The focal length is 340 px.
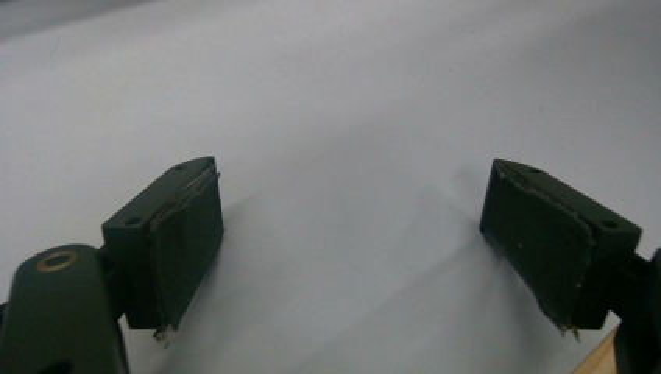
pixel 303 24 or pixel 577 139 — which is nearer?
pixel 577 139

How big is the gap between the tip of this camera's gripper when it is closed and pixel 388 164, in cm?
1.9

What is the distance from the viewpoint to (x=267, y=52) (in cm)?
15.2

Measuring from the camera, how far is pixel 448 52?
15.4 cm

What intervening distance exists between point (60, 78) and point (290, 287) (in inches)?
5.28

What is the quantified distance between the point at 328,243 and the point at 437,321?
0.120ft

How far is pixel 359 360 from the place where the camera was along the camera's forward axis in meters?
0.084

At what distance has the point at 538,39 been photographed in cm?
16.1

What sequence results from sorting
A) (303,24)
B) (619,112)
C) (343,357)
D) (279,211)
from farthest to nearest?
(303,24) → (619,112) → (279,211) → (343,357)

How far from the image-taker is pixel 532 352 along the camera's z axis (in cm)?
8.5

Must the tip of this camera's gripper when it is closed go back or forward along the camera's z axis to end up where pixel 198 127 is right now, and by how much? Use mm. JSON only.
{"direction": "forward", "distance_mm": 19}

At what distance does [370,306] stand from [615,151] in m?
0.108

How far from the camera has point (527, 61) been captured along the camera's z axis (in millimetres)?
151

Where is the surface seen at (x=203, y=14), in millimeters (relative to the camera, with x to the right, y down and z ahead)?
(-64, -86, 168)

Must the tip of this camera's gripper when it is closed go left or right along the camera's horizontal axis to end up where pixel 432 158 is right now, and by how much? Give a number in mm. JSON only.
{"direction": "right", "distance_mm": 31}

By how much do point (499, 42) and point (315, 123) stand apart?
0.331ft

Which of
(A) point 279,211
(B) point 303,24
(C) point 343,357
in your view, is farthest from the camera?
(B) point 303,24

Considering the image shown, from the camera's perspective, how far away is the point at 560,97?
0.138 m

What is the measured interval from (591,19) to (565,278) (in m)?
0.172

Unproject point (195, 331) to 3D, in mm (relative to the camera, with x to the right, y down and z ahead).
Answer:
(-35, 37, 87)

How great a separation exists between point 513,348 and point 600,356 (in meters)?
0.018

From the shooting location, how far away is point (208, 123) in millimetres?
127

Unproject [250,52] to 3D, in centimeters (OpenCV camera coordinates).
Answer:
(-3.6, -6.1, 15.2)

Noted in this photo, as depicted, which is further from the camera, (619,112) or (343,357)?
(619,112)

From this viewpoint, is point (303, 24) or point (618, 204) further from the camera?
point (303, 24)

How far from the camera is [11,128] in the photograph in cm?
12.5

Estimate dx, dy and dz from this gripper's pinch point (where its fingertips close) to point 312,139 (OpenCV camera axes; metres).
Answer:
(-0.011, -0.013, 0.016)
